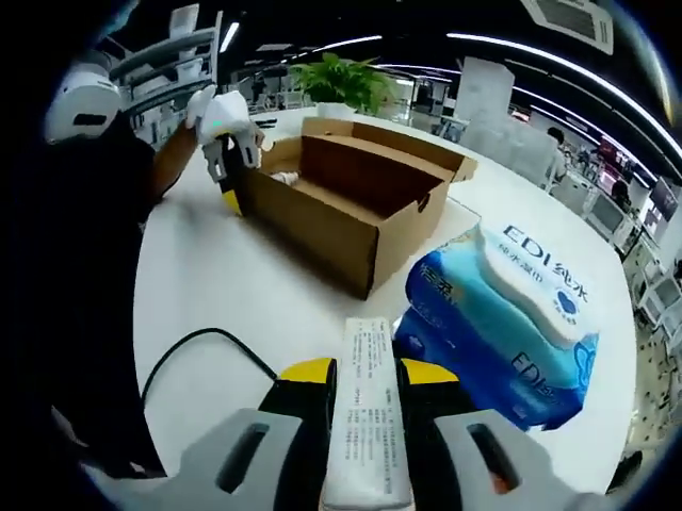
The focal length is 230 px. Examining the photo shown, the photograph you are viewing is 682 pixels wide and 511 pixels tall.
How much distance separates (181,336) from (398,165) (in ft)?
1.109

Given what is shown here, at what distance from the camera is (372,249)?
17.9cm

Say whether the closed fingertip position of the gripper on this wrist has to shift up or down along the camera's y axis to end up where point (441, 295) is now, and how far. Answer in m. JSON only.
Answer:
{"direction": "up", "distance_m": 0.036}

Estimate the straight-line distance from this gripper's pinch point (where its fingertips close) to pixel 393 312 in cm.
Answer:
9.5

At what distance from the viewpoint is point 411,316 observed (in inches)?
5.85

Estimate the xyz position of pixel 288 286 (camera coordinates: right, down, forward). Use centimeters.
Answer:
(-7.4, 2.9, 23.1)

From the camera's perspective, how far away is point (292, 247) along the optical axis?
0.906 feet

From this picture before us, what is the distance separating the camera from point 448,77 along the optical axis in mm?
3775

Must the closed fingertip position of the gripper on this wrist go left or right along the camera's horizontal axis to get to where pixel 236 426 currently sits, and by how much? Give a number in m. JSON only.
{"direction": "left", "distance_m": 0.050}

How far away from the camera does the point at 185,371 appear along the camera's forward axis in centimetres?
14.3

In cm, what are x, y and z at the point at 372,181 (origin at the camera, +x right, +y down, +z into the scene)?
(2.3, -12.0, 33.0)

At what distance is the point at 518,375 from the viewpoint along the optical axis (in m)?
0.085

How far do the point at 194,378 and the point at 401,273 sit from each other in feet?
0.813

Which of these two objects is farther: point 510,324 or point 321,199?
point 321,199

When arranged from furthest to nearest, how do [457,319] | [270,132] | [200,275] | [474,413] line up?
1. [270,132]
2. [200,275]
3. [457,319]
4. [474,413]

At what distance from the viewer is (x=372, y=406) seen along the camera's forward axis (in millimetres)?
78

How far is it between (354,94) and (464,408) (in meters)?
0.850

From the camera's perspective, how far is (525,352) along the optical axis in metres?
0.081

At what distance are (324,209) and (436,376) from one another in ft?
0.522

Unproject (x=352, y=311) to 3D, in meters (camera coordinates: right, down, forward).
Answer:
(-0.005, 0.051, 0.216)

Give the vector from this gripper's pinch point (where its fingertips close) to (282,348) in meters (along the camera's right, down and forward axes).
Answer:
(-0.077, 0.024, 0.052)

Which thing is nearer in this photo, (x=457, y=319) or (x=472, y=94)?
(x=457, y=319)

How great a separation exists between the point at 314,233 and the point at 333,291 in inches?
2.46

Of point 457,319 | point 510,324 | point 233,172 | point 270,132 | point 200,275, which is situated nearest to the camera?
point 510,324

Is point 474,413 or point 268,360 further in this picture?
point 268,360

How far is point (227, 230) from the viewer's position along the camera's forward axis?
292 mm

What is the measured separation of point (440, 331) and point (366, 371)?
0.056 m
